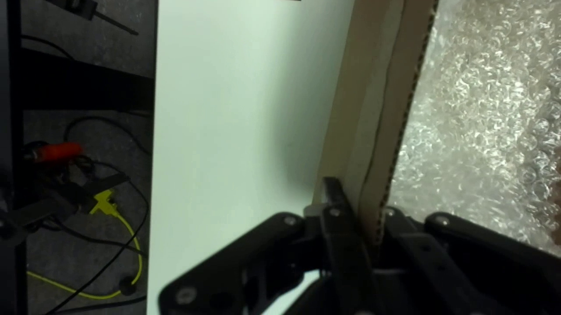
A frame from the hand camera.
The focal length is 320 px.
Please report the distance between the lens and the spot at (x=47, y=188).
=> approx. 14.3 inches
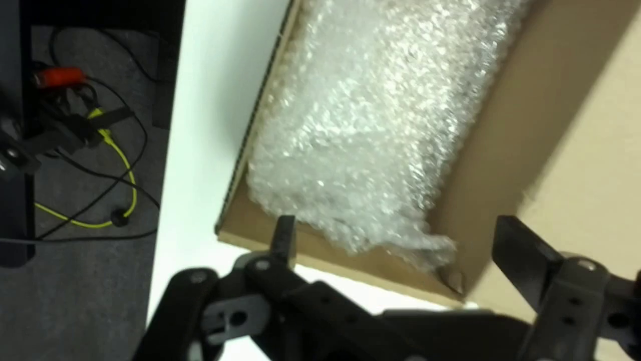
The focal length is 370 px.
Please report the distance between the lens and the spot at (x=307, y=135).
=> approx. 11.5 inches
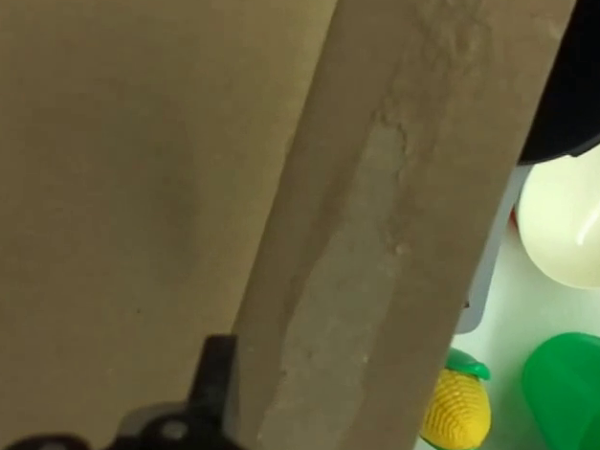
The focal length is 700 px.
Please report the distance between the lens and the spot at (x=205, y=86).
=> approx. 7.5 inches
